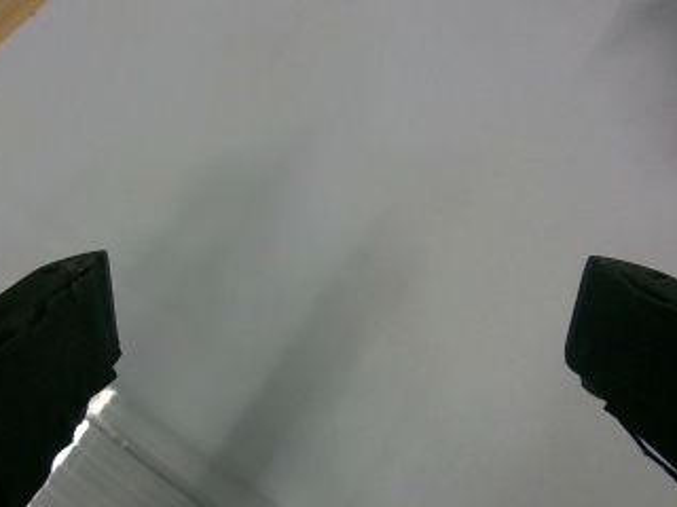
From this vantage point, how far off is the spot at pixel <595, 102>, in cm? ~29.0 cm.
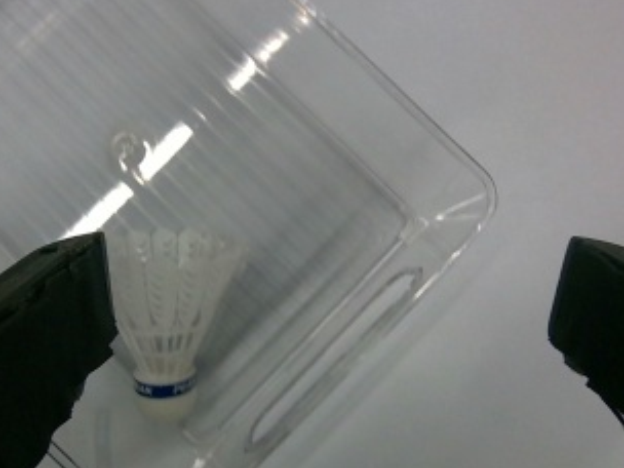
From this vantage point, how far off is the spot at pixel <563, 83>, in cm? ~23.6 cm.
